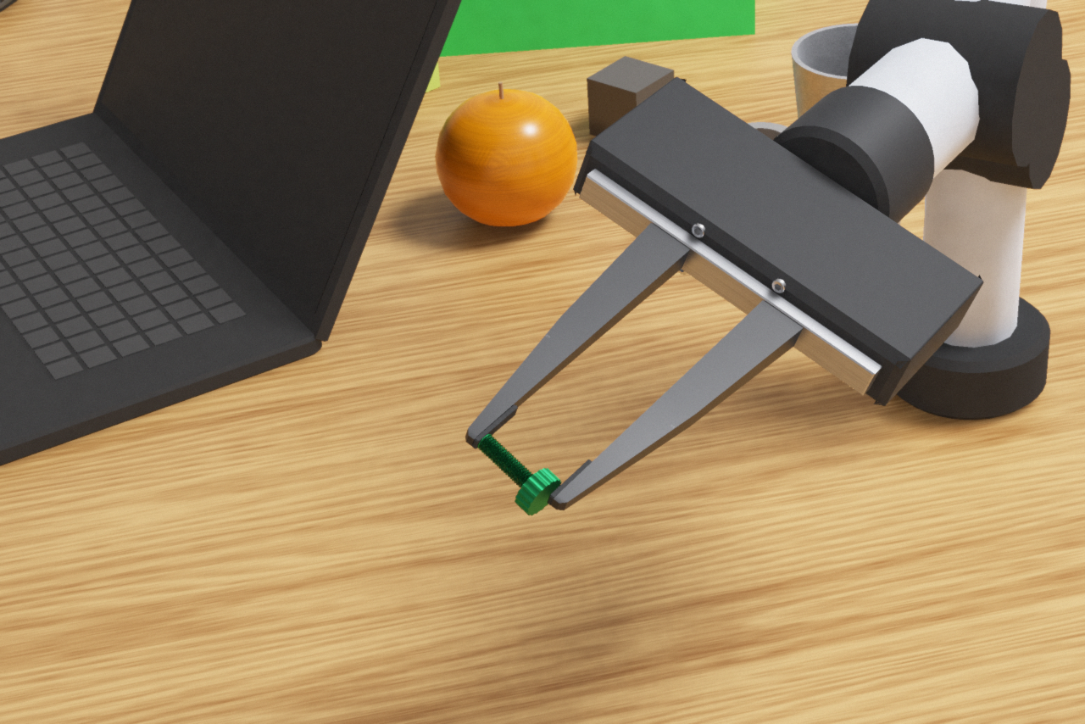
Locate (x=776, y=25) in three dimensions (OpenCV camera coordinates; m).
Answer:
(0.165, -0.237, 1.452)

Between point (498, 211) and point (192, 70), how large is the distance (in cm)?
22.4

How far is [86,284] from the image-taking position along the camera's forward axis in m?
1.178

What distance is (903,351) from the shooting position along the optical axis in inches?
27.03

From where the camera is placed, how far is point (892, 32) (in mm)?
806

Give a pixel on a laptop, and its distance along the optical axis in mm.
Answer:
(200, 204), 1240 mm

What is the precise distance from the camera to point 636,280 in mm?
689

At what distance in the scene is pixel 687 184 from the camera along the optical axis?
0.717 m

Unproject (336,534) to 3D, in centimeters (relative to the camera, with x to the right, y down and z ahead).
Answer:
(-9.9, 8.3, 98.8)

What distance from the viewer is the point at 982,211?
98.5 cm

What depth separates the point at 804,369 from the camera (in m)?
1.083

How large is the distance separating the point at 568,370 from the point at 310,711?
282 mm

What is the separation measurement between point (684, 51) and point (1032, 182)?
498 mm

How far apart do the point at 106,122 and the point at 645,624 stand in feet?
2.019

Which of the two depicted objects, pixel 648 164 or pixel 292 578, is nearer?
pixel 648 164

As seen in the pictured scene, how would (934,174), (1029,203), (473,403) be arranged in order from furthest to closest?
(1029,203)
(473,403)
(934,174)

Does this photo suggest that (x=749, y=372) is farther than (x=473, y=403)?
No

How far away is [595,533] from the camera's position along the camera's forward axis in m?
0.976
